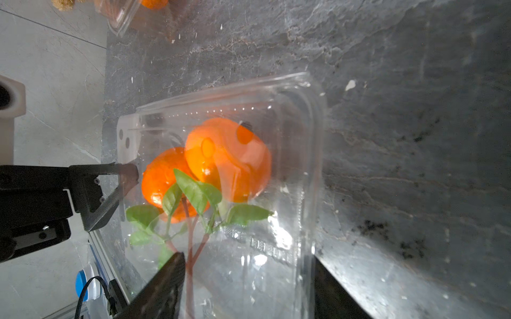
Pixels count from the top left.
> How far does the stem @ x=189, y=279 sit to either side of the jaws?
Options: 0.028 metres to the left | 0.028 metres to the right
0.028 metres to the left
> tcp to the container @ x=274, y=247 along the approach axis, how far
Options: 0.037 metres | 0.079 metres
0.037 metres
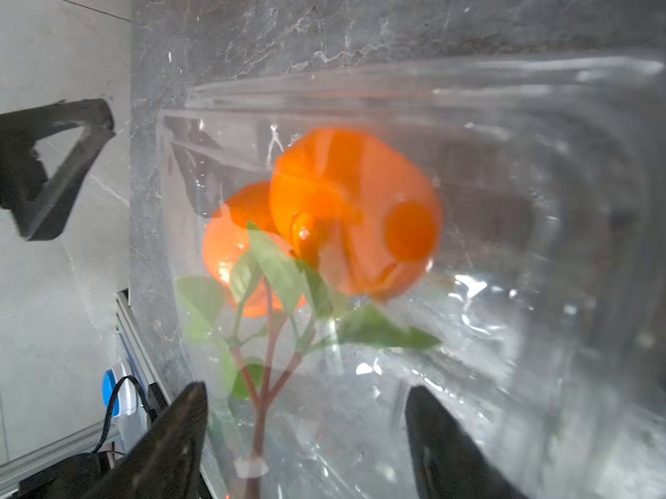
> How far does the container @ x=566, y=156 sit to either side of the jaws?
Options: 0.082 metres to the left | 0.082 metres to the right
0.082 metres to the right
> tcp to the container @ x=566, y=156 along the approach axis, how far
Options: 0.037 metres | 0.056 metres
0.037 metres
